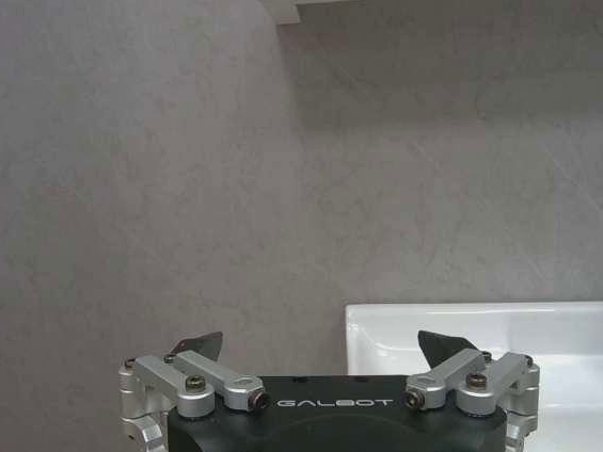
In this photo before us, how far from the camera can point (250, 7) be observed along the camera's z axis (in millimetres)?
502

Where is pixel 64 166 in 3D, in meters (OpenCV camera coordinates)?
(-0.325, -0.081, 0.575)

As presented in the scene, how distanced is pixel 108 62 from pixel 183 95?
0.102 metres

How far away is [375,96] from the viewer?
0.515 m

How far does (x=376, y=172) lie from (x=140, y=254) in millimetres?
349

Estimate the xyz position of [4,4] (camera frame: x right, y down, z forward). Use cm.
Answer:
(-36.8, -27.4, 52.7)

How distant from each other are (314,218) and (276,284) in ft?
0.364

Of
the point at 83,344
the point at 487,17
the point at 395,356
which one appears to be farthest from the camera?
the point at 83,344

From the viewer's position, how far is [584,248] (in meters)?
0.544

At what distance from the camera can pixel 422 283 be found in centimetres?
57.5

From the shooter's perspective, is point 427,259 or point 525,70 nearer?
point 525,70

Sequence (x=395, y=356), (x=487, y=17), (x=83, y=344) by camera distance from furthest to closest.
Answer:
(x=83, y=344) > (x=395, y=356) > (x=487, y=17)

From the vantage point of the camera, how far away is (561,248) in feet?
1.791

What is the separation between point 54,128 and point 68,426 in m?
0.498

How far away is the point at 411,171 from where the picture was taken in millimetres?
535

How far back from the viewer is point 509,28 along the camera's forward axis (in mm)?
482

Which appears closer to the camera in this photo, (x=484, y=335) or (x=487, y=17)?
(x=487, y=17)

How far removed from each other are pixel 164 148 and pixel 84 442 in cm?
53.7

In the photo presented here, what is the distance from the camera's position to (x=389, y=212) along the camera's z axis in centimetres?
55.2

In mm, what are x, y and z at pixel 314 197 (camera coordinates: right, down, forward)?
(17, -37, 555)

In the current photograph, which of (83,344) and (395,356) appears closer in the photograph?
(395,356)

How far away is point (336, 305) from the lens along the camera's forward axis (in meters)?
0.595

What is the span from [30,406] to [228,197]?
51.5cm
